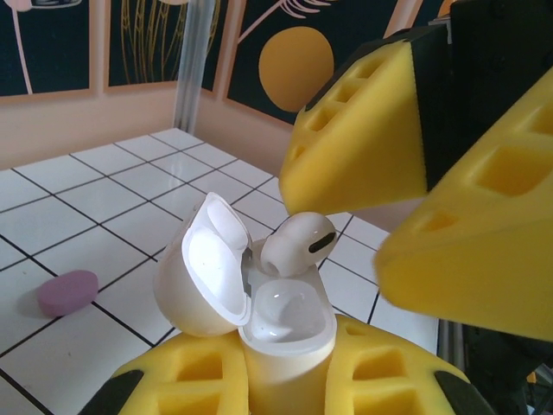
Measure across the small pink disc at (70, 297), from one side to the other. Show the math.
Real size: about 4.4 cm
Edge pixels: (61, 275), (76, 311)
Size in the image = sqrt((76 - 61)^2 + (311 - 275)^2) = 39 px
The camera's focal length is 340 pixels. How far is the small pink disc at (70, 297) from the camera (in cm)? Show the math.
Distance from the camera = focal length * real size / size in the image = 340 * 4.4 / 39 = 38.4 cm
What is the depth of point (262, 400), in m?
0.072
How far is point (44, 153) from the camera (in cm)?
60.1
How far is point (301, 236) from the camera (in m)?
0.094
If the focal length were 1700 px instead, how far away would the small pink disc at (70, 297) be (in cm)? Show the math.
Distance from the camera = focal length * real size / size in the image = 1700 * 4.4 / 39 = 191.8 cm
